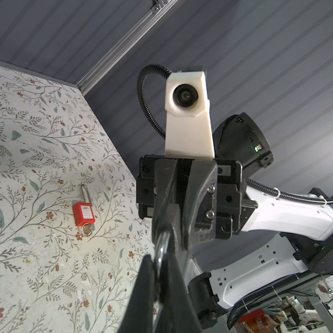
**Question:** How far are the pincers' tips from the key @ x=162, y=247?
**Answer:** 0.9 cm

